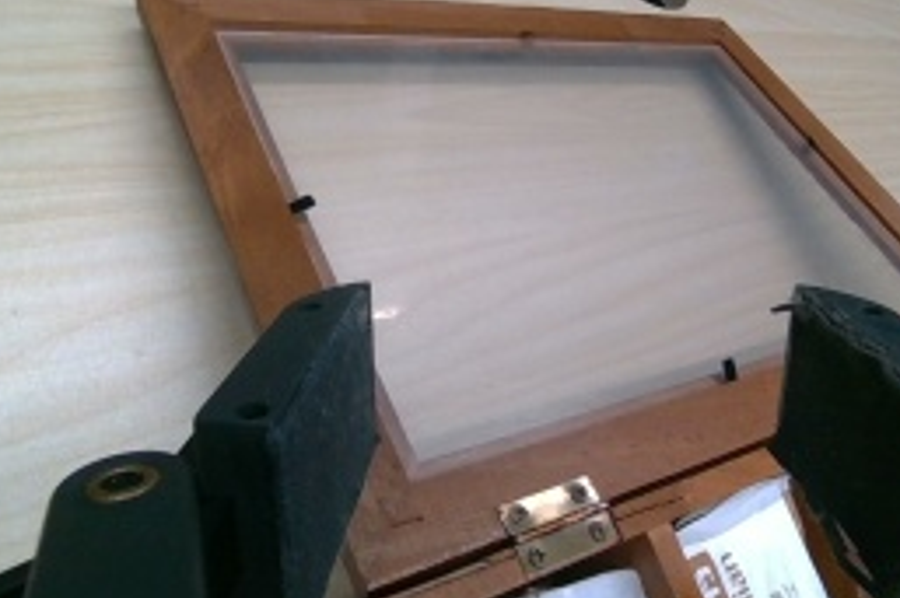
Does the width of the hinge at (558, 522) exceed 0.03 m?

No.

